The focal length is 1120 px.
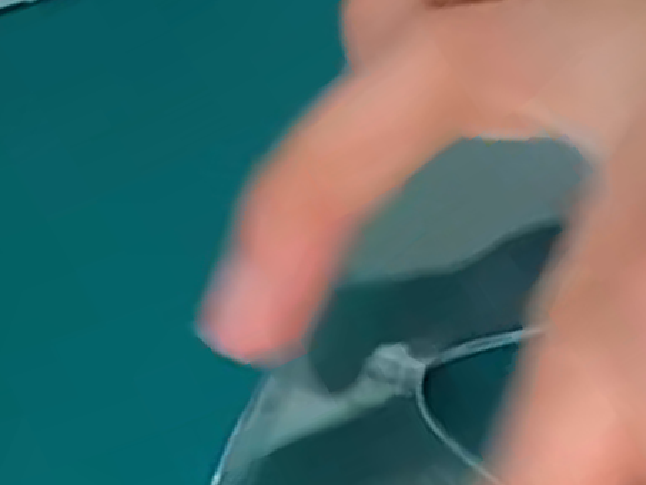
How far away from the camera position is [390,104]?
144 millimetres

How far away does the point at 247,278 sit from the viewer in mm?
142

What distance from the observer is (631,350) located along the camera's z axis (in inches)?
5.06

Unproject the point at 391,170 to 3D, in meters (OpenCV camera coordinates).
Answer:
(0.009, -0.009, 0.145)

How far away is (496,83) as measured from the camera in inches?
5.88

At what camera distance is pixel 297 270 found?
14.2 cm

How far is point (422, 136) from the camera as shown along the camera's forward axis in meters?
0.146

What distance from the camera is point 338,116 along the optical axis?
0.474ft

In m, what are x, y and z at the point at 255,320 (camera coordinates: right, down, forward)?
(-0.009, 0.010, 0.142)

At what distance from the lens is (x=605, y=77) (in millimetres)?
153

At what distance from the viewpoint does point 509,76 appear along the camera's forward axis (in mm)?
150
